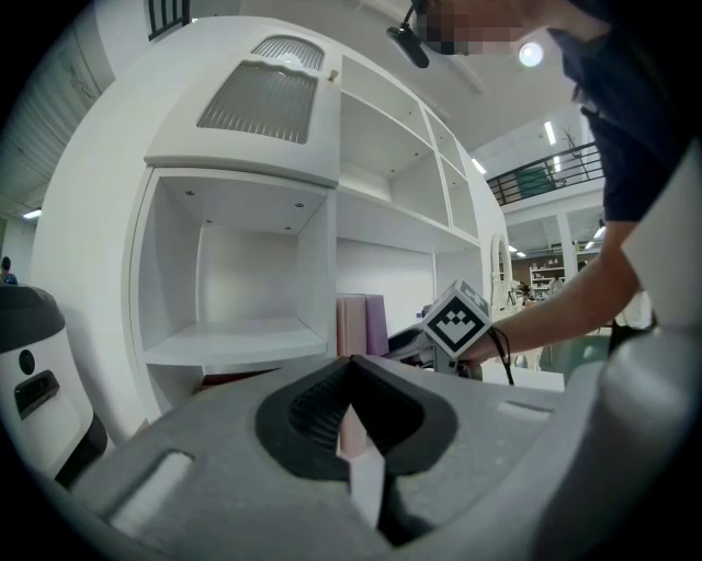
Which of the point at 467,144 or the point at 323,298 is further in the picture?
the point at 467,144

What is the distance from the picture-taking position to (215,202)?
224mm

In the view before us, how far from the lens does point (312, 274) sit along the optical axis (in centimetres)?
30.3

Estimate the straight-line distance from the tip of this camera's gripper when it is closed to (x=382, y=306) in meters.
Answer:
0.181

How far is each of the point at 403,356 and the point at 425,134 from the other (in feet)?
2.487

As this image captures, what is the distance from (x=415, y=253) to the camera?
2.496ft

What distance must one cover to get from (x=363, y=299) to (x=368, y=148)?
0.543m

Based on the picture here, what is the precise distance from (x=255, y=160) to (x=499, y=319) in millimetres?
1743

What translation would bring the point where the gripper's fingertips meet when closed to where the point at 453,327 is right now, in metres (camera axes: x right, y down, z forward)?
(0.118, 0.008, 0.067)

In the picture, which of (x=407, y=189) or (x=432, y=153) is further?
(x=407, y=189)

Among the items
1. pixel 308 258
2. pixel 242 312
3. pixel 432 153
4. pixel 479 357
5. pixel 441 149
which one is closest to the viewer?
pixel 479 357

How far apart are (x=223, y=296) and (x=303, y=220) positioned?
313 mm

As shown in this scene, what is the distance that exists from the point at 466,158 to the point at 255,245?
207.0cm

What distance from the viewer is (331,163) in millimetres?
240

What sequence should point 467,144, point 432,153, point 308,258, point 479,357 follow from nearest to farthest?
point 479,357, point 308,258, point 432,153, point 467,144

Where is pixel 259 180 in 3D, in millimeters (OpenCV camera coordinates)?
(-128, -137, 198)

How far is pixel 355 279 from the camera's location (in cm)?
59.8

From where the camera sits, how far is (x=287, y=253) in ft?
1.571

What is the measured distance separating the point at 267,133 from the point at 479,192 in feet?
6.356

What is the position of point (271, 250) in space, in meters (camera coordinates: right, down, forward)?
(-0.230, -0.078, 0.457)

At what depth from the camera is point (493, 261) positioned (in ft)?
4.092

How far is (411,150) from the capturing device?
1.607 feet

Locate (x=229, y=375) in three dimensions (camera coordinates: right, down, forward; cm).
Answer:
(-28.7, 23.7, 31.0)

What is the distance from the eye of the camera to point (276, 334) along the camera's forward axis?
26.7cm

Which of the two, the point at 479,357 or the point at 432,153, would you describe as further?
the point at 432,153

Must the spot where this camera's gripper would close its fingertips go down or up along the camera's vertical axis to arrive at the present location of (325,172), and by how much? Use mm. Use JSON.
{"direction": "up", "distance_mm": 217}

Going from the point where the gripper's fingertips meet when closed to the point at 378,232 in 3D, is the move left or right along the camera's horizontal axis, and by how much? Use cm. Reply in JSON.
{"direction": "right", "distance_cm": 8.0}
